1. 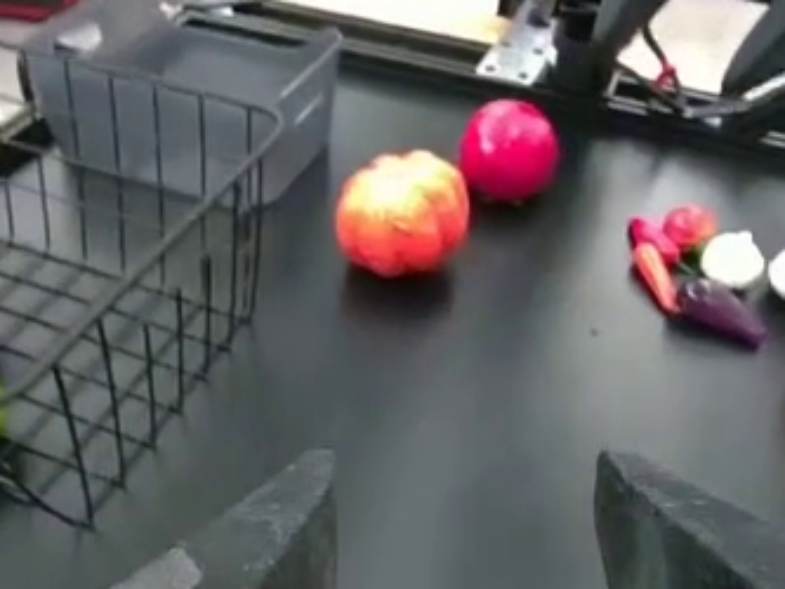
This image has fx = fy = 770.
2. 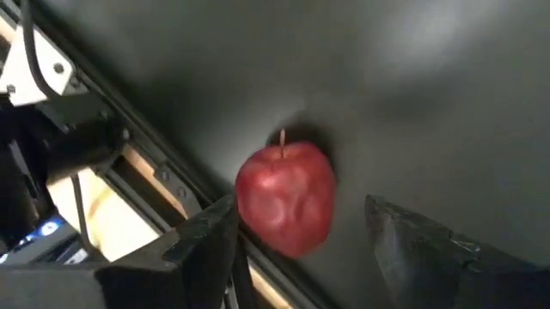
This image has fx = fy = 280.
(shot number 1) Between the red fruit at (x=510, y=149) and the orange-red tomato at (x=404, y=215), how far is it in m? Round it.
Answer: around 0.12 m
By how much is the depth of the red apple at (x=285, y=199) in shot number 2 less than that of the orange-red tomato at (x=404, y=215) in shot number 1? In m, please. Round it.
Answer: 0.29 m
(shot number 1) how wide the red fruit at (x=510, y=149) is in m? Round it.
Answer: around 0.07 m
